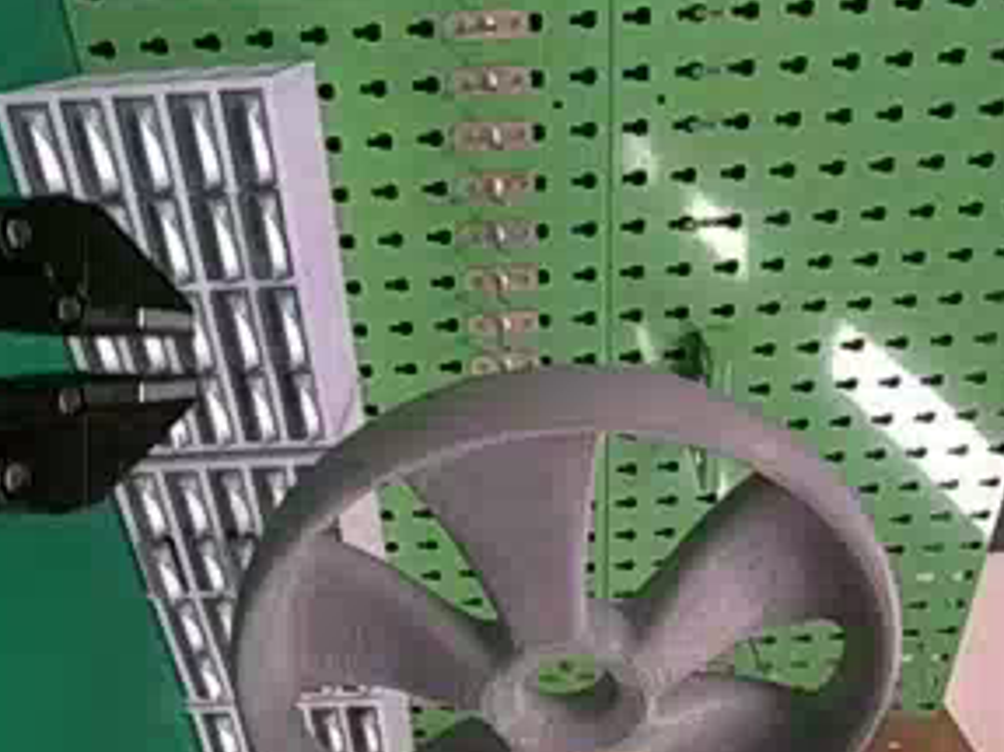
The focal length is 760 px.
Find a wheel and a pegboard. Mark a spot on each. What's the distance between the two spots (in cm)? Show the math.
Wheel: pixel (488, 442), depth ≈ 26.3 cm
Pegboard: pixel (820, 106), depth ≈ 72.4 cm
Difference in the image plane ≈ 41.4 cm
Depth difference = 72.4 − 26.3 = 46.1 cm
Total distance = √(difference in the image plane² + depth difference²) = √(41.4² + 46.1²) = 62.0 cm
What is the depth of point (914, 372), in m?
0.849
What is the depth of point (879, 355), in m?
0.840
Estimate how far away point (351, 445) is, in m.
0.285
